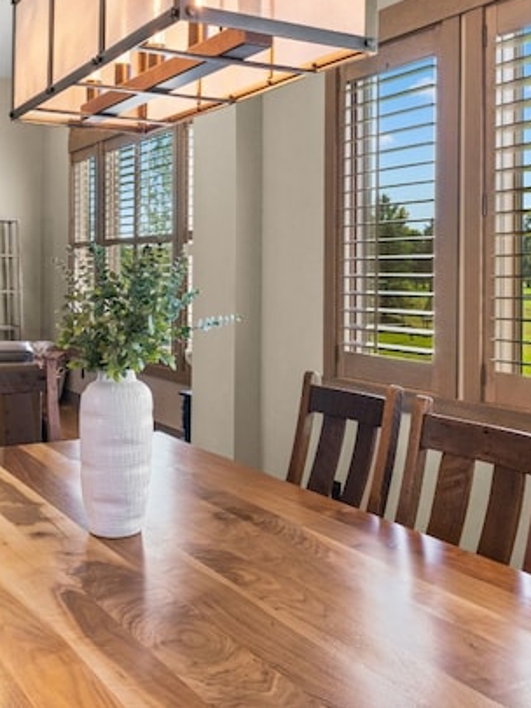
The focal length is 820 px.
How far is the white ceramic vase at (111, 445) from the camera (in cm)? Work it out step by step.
Edges: (115, 379), (115, 539)
Real size ≈ 32.3 cm
Apparent size = 539 - 379 = 160 px
Depth = focal length * real size / apparent size = 820 * 32.3 / 160 = 165.5 cm
